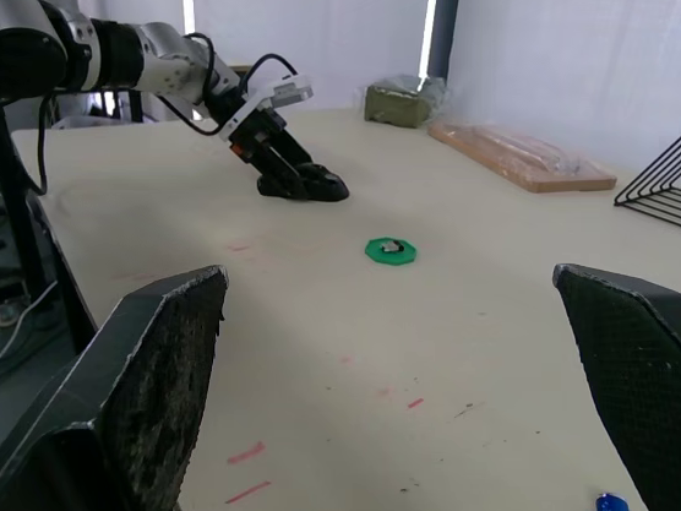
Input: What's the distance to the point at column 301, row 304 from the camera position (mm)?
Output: I'd say 354 mm.
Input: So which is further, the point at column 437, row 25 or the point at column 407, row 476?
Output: The point at column 437, row 25 is farther.
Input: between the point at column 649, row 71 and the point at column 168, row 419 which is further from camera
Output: The point at column 649, row 71, by depth.
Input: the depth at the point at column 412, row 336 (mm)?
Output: Looks like 328 mm.
